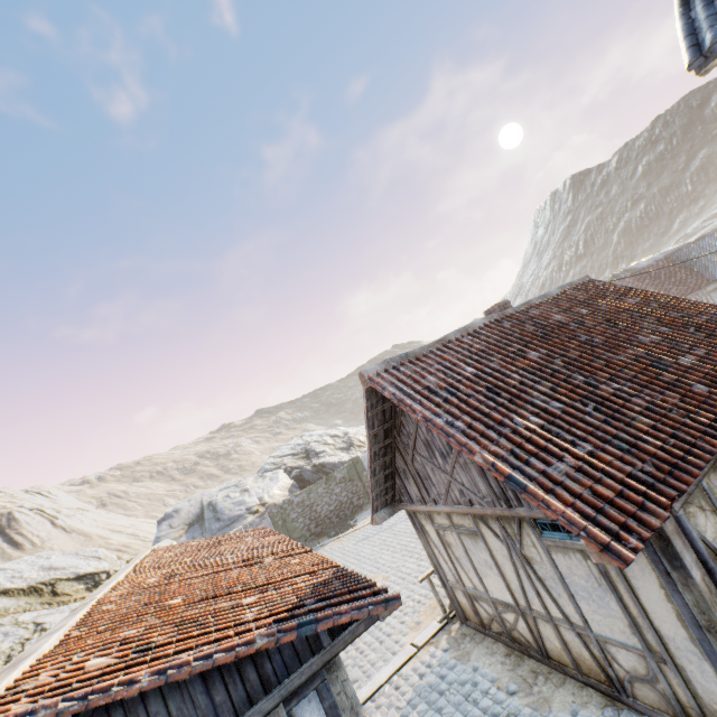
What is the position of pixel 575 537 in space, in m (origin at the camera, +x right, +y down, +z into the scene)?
(2.98, 2.45, 4.92)

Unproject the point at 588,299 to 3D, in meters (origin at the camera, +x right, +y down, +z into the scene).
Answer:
(5.64, -1.44, 8.78)

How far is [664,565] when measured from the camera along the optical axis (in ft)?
13.1

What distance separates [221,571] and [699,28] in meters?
11.1

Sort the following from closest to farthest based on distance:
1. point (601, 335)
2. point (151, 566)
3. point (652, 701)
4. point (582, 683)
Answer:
point (652, 701) → point (582, 683) → point (601, 335) → point (151, 566)

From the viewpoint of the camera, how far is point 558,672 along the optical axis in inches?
241

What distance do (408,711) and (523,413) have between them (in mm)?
6284

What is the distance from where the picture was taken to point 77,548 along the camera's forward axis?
116ft

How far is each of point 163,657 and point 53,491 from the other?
89.8 metres

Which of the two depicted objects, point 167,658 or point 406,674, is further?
point 406,674

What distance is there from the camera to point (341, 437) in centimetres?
3572

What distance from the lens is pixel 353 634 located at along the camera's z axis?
4301 mm

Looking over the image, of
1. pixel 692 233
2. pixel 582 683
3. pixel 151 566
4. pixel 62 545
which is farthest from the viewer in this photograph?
pixel 692 233

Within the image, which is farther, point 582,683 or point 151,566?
point 151,566

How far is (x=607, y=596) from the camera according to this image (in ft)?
15.8

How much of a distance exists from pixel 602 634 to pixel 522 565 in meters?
1.24

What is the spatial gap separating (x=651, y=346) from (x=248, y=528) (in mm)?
21404

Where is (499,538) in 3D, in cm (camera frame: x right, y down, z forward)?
(245, 313, 625)

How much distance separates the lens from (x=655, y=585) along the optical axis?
4.19 meters

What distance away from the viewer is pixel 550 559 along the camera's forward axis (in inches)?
212

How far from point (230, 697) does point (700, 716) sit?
5.45m

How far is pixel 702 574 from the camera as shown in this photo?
3.86m

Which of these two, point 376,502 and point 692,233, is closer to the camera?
point 376,502
